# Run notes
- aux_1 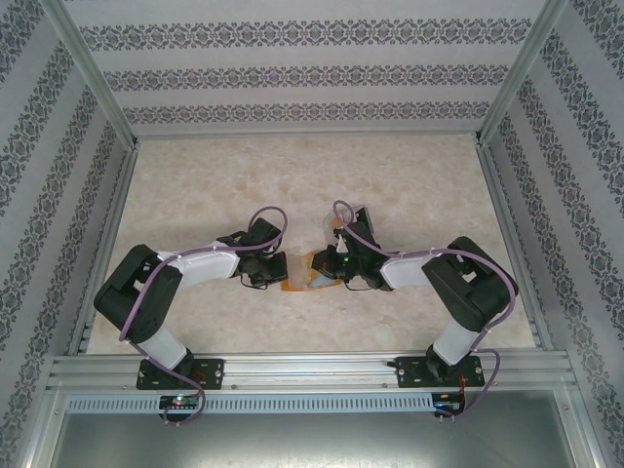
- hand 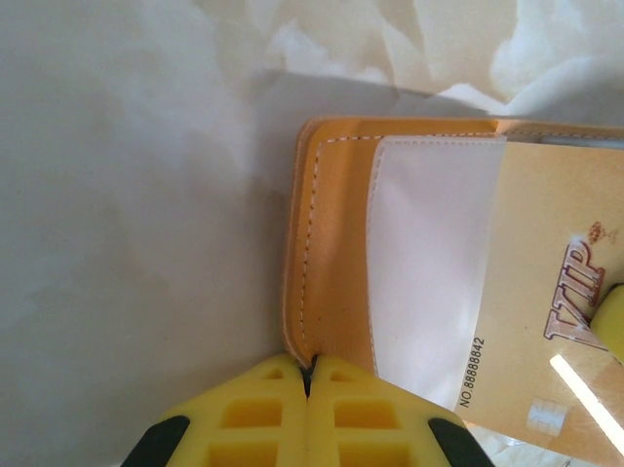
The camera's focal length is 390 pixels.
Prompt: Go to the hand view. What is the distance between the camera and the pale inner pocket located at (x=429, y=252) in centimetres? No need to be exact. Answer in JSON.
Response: {"answer_cm": 10}

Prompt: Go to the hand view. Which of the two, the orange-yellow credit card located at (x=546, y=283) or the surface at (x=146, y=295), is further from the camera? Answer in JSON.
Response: {"answer": "orange-yellow credit card located at (x=546, y=283)"}

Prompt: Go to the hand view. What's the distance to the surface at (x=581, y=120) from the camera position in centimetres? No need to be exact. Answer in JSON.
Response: {"answer_cm": 11}

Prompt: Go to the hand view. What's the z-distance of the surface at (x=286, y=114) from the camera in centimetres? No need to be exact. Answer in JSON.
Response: {"answer_cm": 7}

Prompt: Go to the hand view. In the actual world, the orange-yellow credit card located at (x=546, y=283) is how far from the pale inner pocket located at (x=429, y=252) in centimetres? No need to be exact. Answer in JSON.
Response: {"answer_cm": 3}

